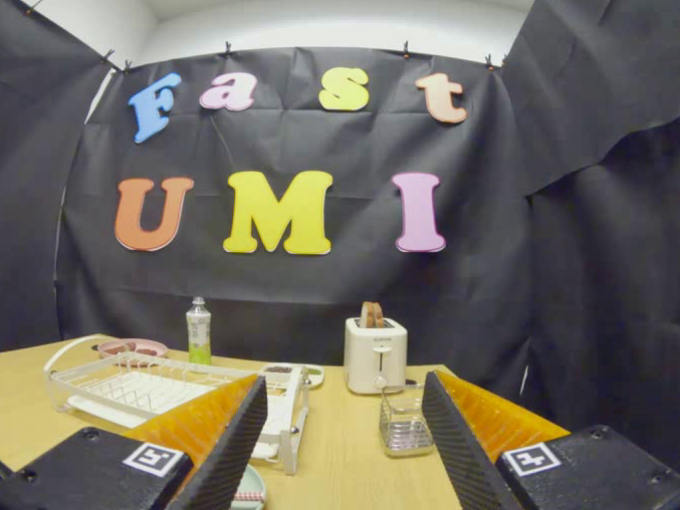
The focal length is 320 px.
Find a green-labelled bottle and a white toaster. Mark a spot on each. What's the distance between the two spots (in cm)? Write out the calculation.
Green-labelled bottle: pixel (197, 332), depth ~ 66.3 cm
White toaster: pixel (376, 355), depth ~ 63.0 cm
Gap in the image plane ~ 40.4 cm
Depth gap = 66.3 - 63.0 = 3.3 cm
Total distance = sqrt(gap in the image plane**2 + depth gap**2) = sqrt(40.4**2 + 3.3**2) = 40.5 cm
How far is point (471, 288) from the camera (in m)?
0.99
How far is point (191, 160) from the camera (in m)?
0.95
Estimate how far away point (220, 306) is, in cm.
90.9
